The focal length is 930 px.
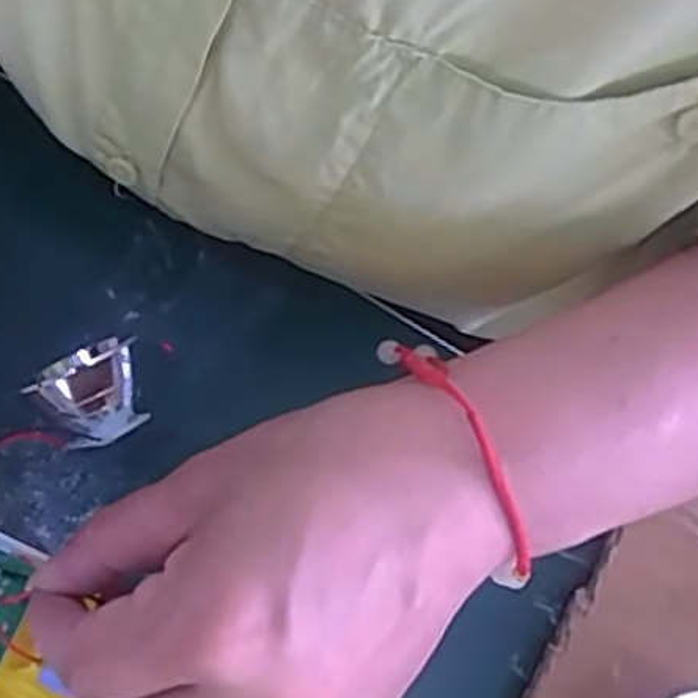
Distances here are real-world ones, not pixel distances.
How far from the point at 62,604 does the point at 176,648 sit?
0.055m

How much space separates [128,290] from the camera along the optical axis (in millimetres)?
301

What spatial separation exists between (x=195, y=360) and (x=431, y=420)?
0.360 ft

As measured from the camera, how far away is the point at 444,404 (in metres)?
0.216

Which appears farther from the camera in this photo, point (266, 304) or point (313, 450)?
point (266, 304)

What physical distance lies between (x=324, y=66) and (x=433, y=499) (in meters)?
0.100

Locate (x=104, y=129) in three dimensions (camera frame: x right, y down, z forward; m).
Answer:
(-0.070, -0.064, 0.257)

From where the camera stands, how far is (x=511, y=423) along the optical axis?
21.8 centimetres

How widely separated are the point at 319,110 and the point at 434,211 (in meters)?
0.039

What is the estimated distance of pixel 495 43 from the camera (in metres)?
0.202

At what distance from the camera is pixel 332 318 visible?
311 mm

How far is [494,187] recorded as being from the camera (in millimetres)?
229

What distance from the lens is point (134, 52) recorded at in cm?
23.1

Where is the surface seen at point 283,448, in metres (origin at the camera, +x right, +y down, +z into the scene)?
(-0.016, 0.023, 0.215)

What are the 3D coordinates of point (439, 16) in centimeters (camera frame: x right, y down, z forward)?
(1.8, -7.0, 19.9)

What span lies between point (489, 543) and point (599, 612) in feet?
0.318

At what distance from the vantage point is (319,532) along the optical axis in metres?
0.198

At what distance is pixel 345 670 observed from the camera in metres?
0.200

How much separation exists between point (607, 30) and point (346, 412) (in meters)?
0.096
